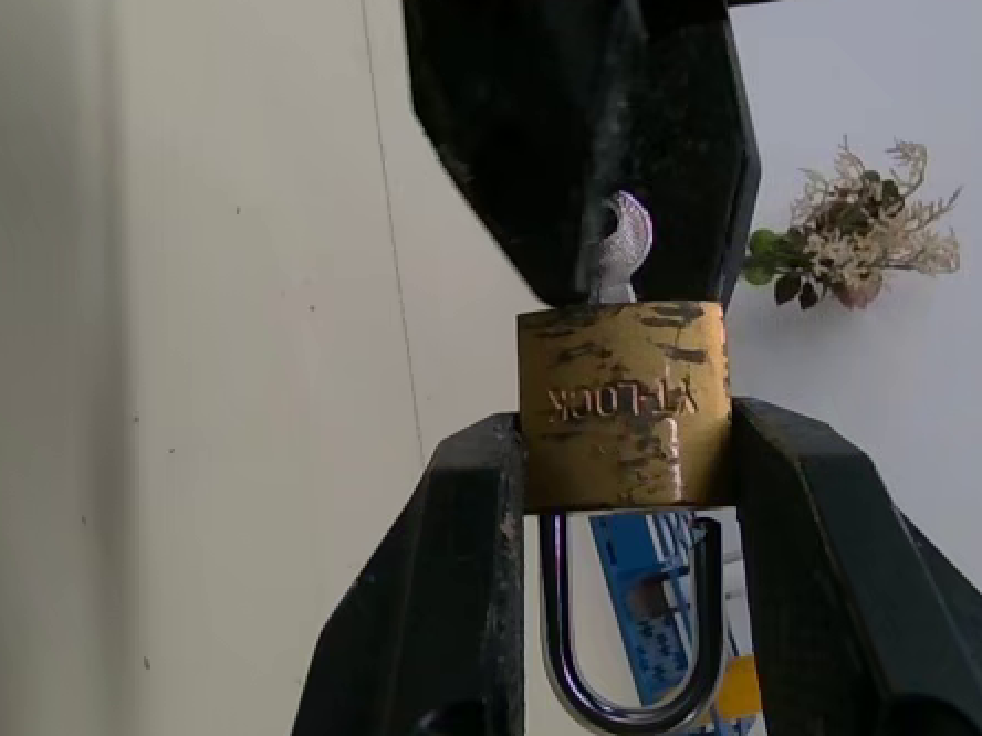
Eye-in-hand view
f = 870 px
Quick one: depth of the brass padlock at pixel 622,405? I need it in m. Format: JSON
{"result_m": 0.097}
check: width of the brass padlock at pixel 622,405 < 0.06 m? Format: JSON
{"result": true}
